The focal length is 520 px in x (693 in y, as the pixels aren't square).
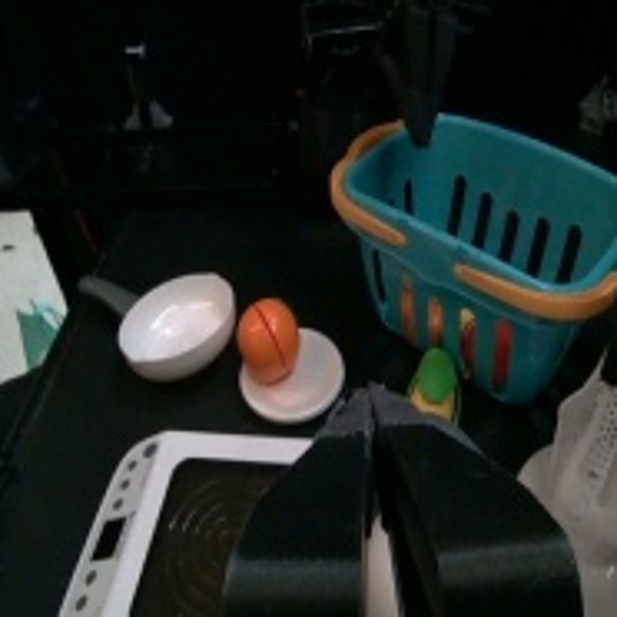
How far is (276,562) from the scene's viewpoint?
7.4 centimetres

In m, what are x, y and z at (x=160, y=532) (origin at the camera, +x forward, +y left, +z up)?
(0.426, 0.120, -0.137)

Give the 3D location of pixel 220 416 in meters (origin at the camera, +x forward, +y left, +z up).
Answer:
(0.549, 0.091, -0.085)

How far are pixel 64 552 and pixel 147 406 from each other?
0.145m

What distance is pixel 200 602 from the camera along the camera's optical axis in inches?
15.00

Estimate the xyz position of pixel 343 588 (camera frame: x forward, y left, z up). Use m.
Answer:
(0.071, -0.005, -0.029)

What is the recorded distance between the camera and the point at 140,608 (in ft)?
1.252

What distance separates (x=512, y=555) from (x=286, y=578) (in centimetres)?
3.3

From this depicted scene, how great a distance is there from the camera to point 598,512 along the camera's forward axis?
33.0cm

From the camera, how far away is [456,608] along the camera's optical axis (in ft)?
0.226

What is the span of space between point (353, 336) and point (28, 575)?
362 mm

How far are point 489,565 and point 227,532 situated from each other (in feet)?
1.240

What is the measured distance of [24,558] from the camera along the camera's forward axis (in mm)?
457

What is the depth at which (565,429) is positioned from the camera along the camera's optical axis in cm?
35.2

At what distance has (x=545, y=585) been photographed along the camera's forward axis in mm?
68

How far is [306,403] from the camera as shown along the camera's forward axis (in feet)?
1.711

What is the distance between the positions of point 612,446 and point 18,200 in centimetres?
101.2
